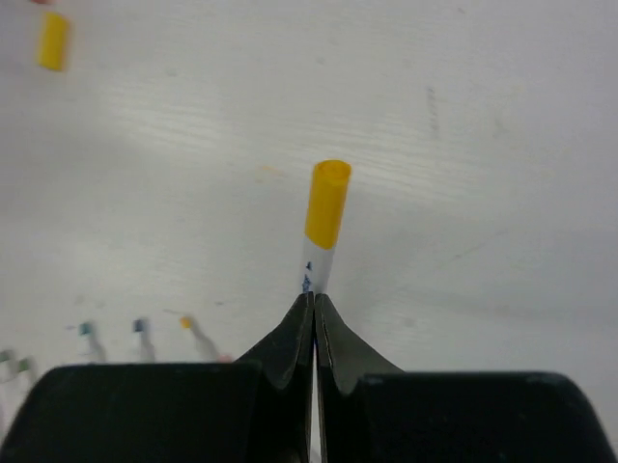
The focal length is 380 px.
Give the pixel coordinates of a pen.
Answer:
(322,231)

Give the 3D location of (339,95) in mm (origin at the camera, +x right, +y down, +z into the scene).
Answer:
(13, -81, 215)

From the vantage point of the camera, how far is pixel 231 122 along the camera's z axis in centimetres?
22.1

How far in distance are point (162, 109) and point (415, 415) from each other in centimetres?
23.4

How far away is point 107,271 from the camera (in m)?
0.24

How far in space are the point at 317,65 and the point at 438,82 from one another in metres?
0.07

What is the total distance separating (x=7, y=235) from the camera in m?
0.24

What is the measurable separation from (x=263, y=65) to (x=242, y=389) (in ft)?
0.70

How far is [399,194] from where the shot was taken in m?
0.22

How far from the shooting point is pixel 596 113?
208mm

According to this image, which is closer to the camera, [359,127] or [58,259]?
[359,127]

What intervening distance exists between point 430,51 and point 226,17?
0.381 feet

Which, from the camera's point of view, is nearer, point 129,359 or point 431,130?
point 431,130

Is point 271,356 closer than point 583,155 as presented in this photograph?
Yes

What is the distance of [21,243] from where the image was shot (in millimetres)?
239

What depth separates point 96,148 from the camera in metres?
0.23

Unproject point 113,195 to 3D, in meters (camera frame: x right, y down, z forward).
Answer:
(-0.125, -0.026, 0.231)

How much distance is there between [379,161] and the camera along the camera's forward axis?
0.717 feet
